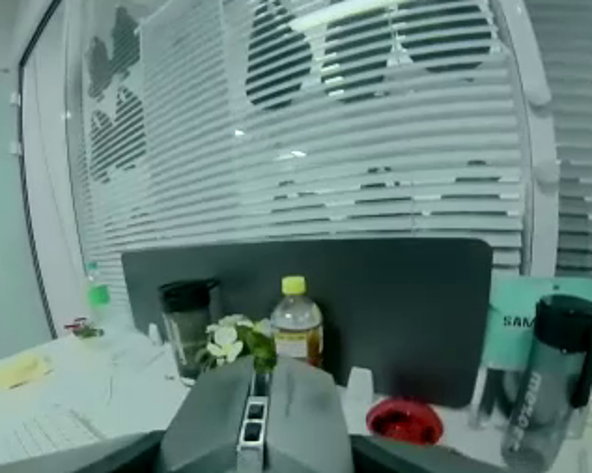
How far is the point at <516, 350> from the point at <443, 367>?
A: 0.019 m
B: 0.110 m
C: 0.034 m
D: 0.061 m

B

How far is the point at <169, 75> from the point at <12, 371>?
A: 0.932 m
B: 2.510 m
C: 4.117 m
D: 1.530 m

A

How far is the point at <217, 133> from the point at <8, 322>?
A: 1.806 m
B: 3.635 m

A

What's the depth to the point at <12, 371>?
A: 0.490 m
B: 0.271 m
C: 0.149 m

A

